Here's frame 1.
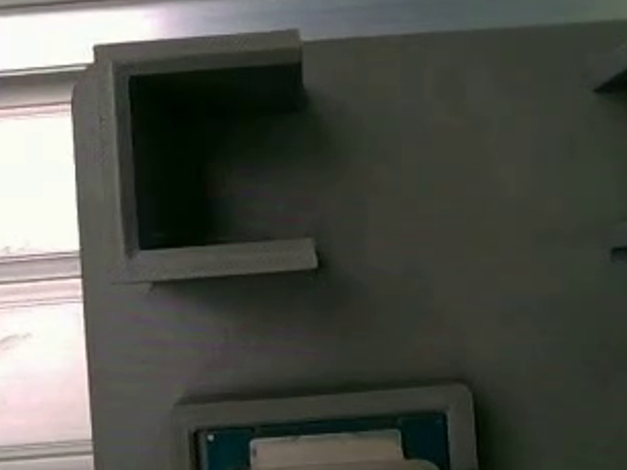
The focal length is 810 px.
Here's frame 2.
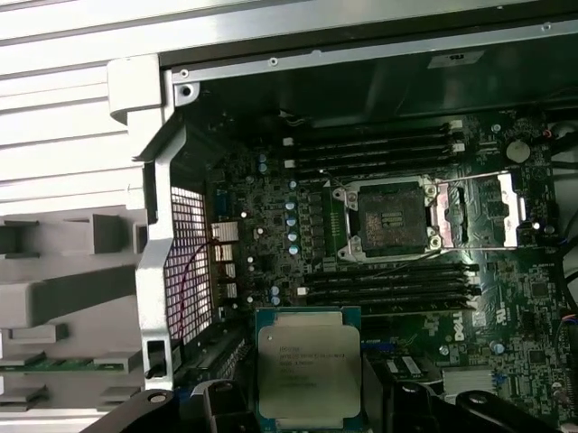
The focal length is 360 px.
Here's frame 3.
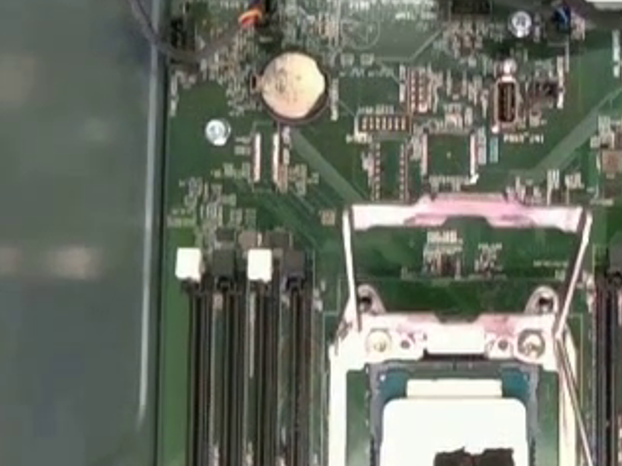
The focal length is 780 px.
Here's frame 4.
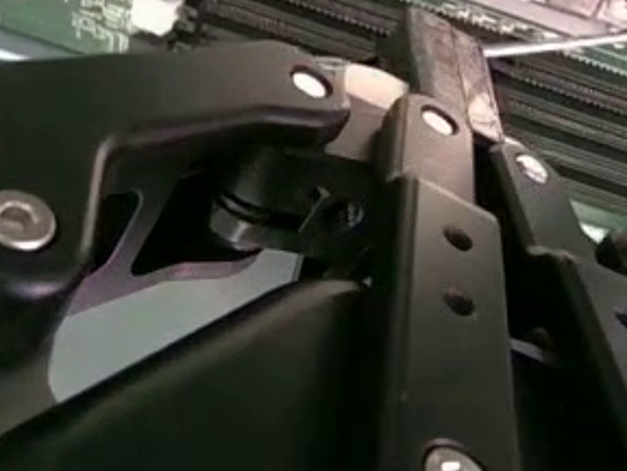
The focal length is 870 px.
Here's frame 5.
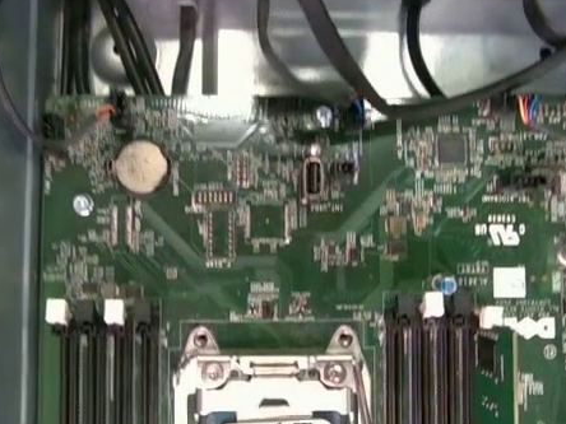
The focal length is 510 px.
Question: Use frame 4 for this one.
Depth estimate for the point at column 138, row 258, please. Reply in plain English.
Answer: Its depth is about 10.4 cm.

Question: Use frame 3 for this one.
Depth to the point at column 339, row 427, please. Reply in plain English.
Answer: About 24.5 cm from the camera.

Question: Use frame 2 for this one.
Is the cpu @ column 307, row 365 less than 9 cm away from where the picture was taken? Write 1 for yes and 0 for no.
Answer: 0

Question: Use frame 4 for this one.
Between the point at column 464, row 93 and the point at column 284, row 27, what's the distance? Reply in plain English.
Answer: It's about 7.6 cm.

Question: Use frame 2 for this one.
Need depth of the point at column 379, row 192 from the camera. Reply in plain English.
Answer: Depth: 32.7 cm.

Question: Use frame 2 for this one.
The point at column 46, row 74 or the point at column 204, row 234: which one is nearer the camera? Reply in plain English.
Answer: That would be the point at column 204, row 234.

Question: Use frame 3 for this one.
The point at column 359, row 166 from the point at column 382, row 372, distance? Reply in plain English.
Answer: 6.3 cm or so.

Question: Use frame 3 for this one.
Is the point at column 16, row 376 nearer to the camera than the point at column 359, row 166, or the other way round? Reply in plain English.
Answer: It looks like the point at column 16, row 376 is nearer.

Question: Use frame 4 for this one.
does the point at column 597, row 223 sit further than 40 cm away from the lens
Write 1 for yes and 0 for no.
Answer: 0

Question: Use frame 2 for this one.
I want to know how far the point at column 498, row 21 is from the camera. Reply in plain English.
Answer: Maybe 17.7 cm.

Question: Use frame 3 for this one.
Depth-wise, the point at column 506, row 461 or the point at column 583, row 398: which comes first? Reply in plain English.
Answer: Closer: the point at column 506, row 461

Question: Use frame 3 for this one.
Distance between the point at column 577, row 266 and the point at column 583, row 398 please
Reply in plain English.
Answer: Roughly 4.1 cm.

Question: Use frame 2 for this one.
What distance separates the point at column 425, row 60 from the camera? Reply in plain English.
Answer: About 19.9 cm from the camera.

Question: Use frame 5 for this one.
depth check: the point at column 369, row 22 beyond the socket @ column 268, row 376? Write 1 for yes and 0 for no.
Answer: 1

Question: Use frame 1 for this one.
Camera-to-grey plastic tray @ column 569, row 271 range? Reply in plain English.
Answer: It's roughly 16.6 cm from the lens.

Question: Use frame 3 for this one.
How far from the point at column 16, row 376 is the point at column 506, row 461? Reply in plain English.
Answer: About 10.0 cm, straight-line.

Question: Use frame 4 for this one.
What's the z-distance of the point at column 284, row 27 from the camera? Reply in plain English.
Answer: The depth is 19.7 cm.

